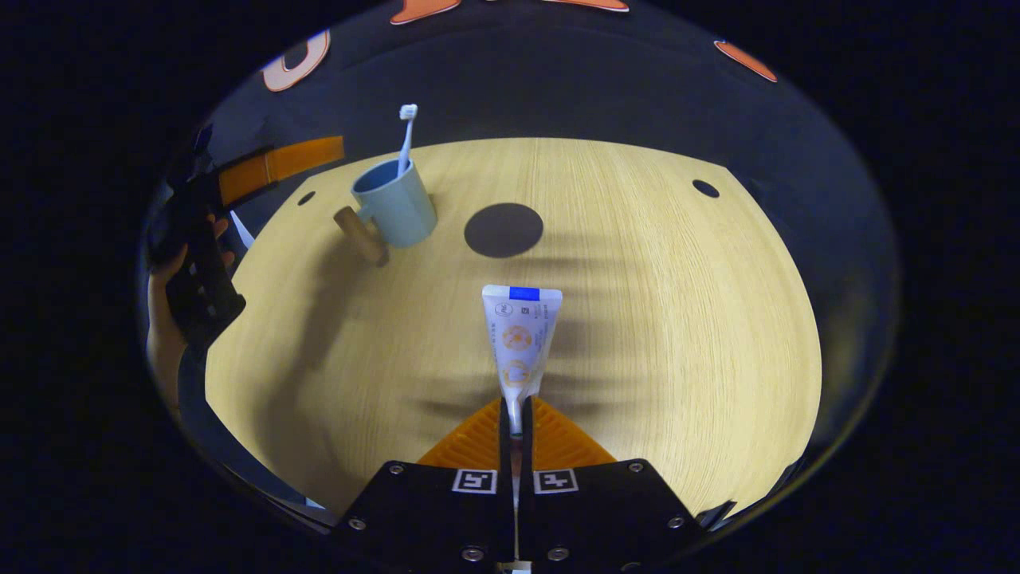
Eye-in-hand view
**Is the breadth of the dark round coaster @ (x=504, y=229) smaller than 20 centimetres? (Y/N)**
Y.

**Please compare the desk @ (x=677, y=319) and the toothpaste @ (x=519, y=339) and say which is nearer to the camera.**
The toothpaste is closer to the camera.

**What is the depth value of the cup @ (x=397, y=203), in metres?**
I'd say 0.248 metres.

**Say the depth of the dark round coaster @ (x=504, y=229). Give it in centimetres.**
Roughly 30.5 centimetres from the viewpoint.

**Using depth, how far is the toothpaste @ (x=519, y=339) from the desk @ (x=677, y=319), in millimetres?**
About 182 millimetres, straight-line.

